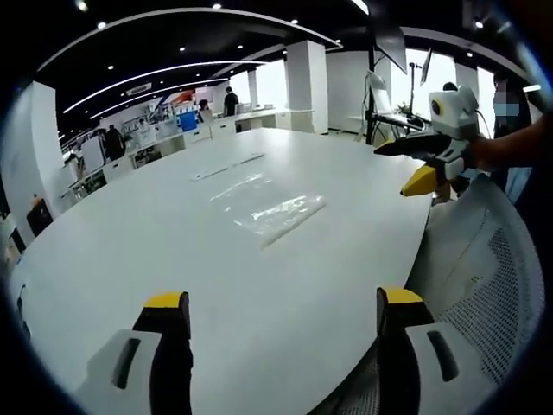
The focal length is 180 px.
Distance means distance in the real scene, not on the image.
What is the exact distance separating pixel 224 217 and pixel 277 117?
3041 mm

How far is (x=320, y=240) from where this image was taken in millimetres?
288

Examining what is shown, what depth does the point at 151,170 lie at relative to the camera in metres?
0.729

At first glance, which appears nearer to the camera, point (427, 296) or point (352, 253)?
point (427, 296)

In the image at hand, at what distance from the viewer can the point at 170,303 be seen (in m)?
0.072

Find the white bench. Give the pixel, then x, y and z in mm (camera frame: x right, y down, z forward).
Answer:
[130,251], at (-313, 90, 274)

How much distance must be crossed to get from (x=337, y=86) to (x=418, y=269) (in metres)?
4.865

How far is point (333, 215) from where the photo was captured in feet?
1.121

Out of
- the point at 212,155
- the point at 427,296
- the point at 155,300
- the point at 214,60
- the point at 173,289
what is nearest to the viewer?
the point at 155,300

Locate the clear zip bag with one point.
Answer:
[267,210]

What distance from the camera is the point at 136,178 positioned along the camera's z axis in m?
0.675

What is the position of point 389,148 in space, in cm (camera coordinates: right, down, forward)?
(16.9, -9.3, 24.2)

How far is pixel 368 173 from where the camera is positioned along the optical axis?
0.506 m

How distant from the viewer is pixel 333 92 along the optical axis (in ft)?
12.782

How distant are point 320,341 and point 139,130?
8.039 ft

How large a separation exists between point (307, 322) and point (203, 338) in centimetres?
12.2

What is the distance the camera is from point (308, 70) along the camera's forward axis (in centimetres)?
304.0

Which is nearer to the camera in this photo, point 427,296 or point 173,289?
point 427,296

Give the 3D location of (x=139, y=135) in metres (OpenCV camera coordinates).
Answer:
(-1.682, -0.857, 1.556)
